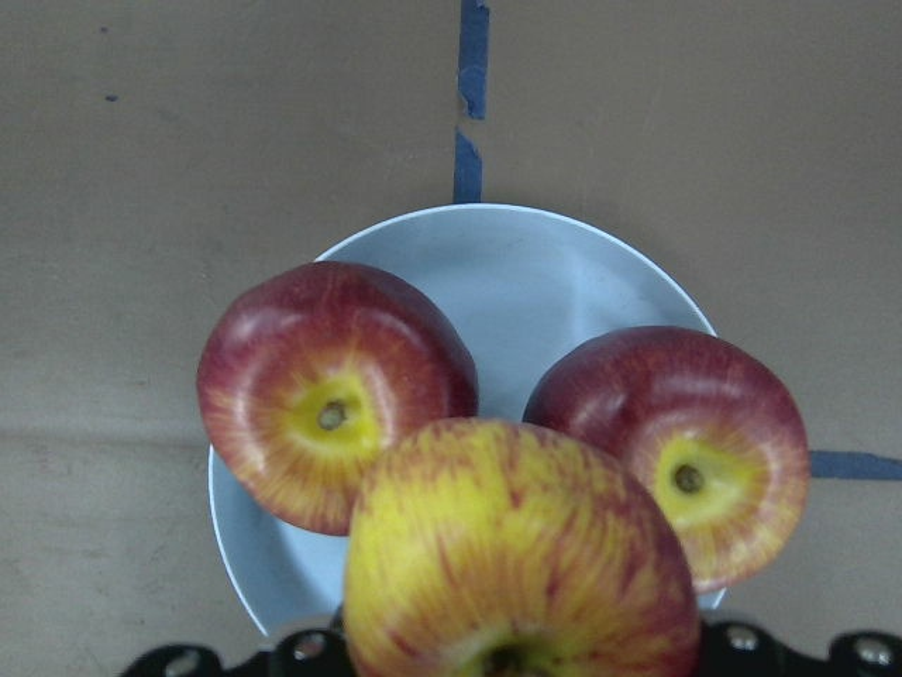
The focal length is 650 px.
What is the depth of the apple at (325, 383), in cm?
17.2
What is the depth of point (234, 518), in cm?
22.8
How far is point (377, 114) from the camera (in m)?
0.23
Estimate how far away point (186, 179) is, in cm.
23.5
